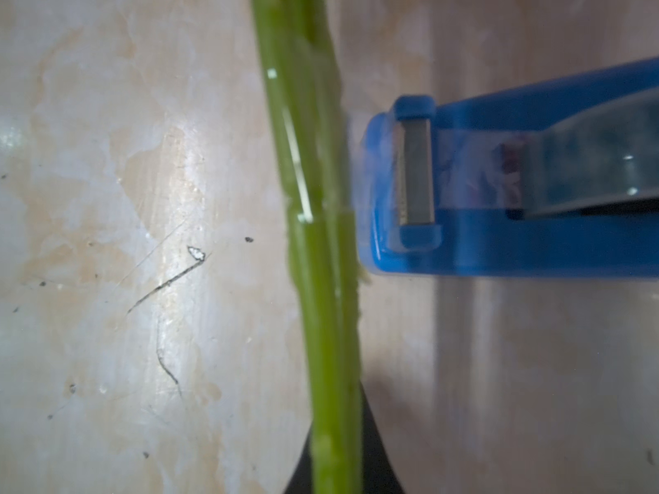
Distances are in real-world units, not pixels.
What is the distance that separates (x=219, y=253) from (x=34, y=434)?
0.302 feet

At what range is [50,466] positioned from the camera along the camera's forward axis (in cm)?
11.1

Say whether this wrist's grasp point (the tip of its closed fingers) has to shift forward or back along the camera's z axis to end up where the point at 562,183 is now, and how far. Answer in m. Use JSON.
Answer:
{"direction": "back", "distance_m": 0.023}

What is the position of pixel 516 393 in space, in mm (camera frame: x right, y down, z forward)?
(73, 53, 105)

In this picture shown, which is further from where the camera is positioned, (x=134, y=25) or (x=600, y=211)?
(x=134, y=25)

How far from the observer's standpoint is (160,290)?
0.112 meters

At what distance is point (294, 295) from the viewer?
0.110 metres

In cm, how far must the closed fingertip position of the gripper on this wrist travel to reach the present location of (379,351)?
2.0

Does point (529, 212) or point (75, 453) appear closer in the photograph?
point (529, 212)

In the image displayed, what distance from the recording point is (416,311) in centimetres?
10.8

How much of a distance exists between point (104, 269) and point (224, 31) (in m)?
0.102

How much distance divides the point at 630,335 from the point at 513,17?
0.428ft

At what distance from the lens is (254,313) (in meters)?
0.110

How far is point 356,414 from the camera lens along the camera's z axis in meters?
0.076

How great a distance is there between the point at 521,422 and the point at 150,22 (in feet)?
0.695

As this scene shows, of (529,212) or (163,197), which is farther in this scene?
(163,197)

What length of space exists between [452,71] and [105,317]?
167 millimetres

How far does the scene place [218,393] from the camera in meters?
0.110

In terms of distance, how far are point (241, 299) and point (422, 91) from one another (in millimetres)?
108

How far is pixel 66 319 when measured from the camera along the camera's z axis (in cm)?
11.3

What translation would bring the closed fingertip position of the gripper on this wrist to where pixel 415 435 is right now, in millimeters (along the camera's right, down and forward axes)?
(27, 19, 9)

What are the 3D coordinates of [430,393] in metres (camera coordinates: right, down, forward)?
(0.039, 0.053, 0.106)

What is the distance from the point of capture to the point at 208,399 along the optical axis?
0.360ft

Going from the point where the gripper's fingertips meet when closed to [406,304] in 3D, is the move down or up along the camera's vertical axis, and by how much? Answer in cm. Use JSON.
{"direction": "up", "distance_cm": 2.7}

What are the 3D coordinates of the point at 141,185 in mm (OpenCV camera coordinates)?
(-75, -23, 114)
